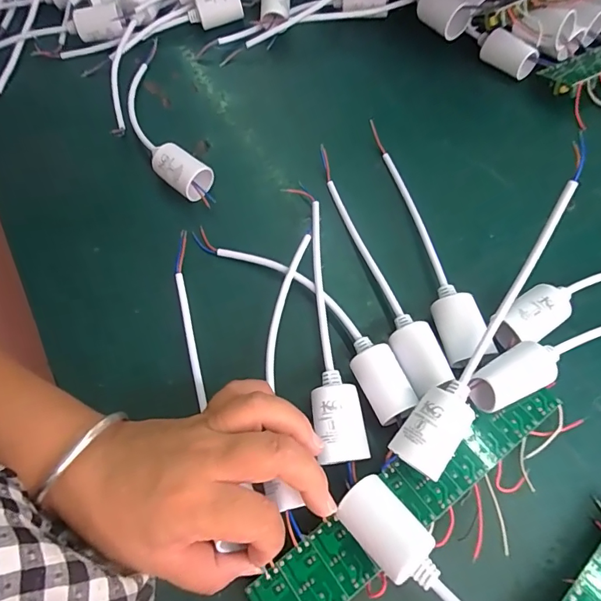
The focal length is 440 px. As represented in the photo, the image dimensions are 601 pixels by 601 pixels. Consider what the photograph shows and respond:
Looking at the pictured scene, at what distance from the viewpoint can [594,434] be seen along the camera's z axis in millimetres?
269

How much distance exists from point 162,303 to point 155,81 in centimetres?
24.8

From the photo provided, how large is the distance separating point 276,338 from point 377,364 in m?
0.07

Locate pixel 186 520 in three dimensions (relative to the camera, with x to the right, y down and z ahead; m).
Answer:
(-0.052, 0.100, 0.201)

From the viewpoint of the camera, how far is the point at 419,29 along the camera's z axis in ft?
1.35

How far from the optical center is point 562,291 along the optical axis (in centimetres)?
29.1

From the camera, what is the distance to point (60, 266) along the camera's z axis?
0.33 metres

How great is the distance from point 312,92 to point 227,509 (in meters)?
0.34

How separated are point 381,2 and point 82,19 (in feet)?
0.96

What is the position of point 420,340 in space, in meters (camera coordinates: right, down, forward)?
(0.073, 0.025, 0.272)

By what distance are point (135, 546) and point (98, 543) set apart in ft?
0.07

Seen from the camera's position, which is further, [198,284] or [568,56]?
[568,56]

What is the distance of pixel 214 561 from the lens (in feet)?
0.73

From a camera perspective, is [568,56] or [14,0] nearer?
[568,56]

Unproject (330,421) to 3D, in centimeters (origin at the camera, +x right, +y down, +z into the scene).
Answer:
(1.7, 6.9, 25.5)

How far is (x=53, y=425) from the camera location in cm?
23.8

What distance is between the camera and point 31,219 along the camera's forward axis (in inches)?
13.46

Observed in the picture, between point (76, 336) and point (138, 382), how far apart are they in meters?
0.05

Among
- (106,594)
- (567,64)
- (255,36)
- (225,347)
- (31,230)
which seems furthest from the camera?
(255,36)

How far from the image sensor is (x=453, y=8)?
37.9 centimetres

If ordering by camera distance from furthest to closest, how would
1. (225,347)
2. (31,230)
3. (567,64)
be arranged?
(567,64)
(31,230)
(225,347)

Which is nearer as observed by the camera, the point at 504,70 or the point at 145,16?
the point at 504,70

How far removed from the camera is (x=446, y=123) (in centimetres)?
38.2
